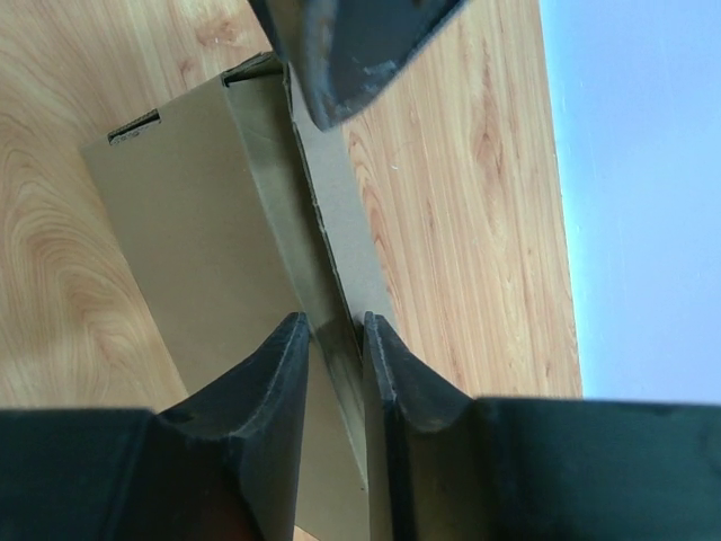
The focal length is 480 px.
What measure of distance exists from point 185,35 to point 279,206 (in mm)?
169

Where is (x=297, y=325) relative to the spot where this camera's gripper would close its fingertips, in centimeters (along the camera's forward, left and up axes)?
(-1.9, 0.2, 0.2)

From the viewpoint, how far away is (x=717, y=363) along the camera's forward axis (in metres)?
0.575

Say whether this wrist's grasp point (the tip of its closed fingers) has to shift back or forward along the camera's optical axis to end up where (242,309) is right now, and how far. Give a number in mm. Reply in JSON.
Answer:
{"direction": "forward", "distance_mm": 21}

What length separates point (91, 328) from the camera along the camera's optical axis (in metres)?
0.220

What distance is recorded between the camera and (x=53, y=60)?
0.204m

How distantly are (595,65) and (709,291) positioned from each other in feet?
0.922

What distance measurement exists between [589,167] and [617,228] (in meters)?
0.080

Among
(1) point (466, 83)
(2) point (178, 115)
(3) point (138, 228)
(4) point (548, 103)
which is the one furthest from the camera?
(4) point (548, 103)

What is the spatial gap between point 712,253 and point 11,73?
63.5 cm

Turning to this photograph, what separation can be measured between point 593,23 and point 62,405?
0.607 m

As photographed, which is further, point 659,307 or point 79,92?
point 659,307

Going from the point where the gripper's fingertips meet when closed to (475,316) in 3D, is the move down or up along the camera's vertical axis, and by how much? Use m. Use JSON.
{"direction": "down", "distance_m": 0.026}

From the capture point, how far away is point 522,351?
0.536 m

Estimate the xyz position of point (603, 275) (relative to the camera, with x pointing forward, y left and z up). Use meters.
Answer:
(0.623, -0.304, -0.006)

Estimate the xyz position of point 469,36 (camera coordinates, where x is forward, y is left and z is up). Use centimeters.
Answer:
(44.1, -9.8, 21.2)

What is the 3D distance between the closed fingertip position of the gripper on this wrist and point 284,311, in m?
0.011

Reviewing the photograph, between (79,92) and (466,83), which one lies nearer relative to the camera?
(79,92)

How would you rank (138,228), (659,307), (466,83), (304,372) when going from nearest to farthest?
(304,372)
(138,228)
(466,83)
(659,307)

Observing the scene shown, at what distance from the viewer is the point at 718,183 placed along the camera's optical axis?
516 mm

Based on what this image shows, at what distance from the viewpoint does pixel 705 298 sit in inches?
22.04

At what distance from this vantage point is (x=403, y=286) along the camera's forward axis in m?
0.385

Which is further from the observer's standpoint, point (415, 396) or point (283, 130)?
point (283, 130)

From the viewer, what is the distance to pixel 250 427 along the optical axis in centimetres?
6.2

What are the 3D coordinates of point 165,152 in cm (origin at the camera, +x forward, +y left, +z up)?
(16.0, 6.7, 4.0)

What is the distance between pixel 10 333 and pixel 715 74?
24.27 inches

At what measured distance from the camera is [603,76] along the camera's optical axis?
55.0cm
